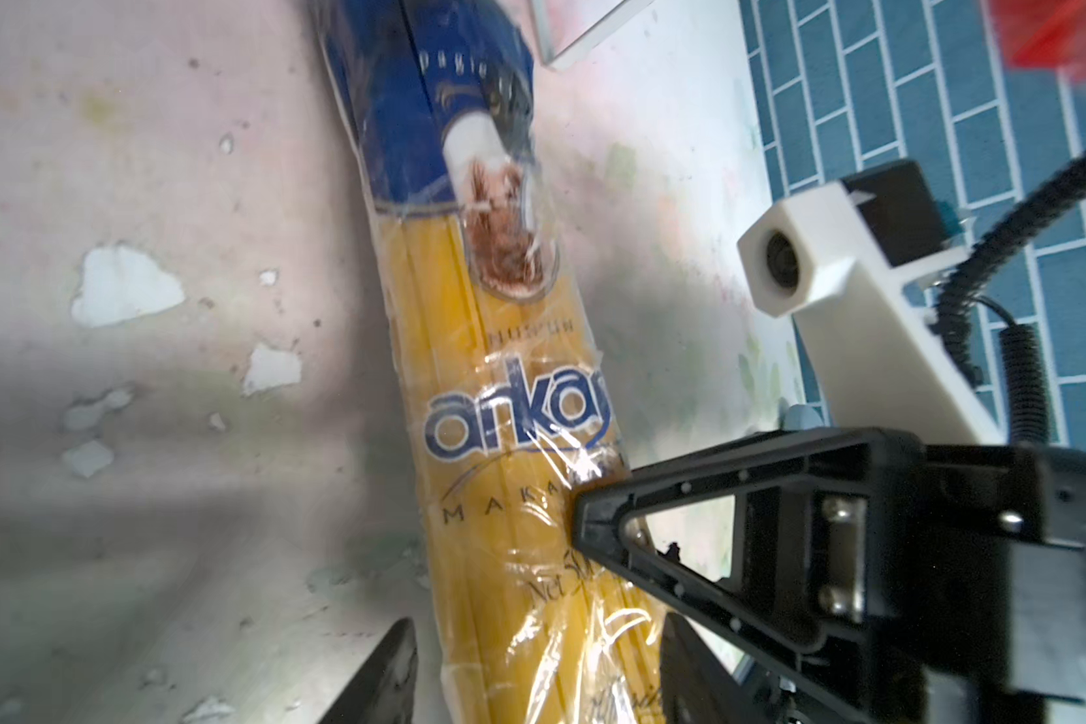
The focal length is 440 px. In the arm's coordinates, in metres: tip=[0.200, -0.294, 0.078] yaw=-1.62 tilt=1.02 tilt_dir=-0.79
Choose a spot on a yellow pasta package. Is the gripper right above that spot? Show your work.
Yellow pasta package: at (550, 633)
Going straight down, the gripper lands at: (469, 600)
Gap right in the image ≈ 0.015 m
Gap up in the image ≈ -0.008 m
Image right, in the arm's axes = (cos(yaw), sin(yaw)) = (cos(-1.62), sin(-1.62)) = (-0.049, -0.999)
Image up, in the arm's axes = (-sin(yaw), cos(yaw)) = (0.999, -0.049)
Move = gap right * image right + gap up * image up = 0.015 * (-0.049, -0.999) + (-0.008) * (0.999, -0.049) = (-0.009, -0.015) m
Goal = tip + move = (0.200, -0.294) + (-0.009, -0.015) = (0.191, -0.309) m
Length of the move = sqrt((-0.009)^2 + (-0.015)^2) = 0.017 m
Lined up (within 0.02 m)? 0.017 < 0.02, so yes
